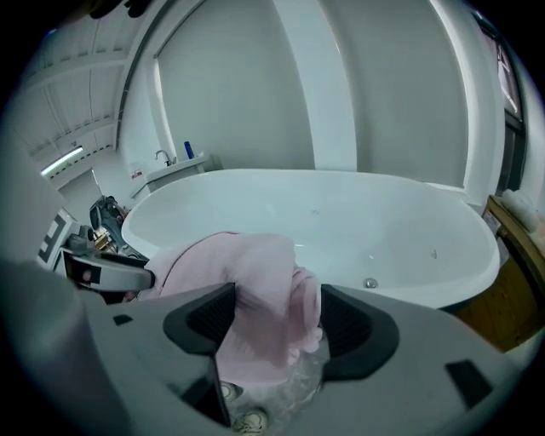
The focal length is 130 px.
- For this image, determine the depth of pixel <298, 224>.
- It's roughly 28.5 in from the lens.
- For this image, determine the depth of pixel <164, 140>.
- It's roughly 43.4 in from the lens.
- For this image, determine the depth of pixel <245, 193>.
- It's roughly 30.7 in from the lens.
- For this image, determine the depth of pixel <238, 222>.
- It's roughly 32.3 in from the lens.
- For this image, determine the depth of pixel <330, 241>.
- It's roughly 25.9 in from the lens.
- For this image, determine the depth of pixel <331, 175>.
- It's roughly 22.6 in from the lens.
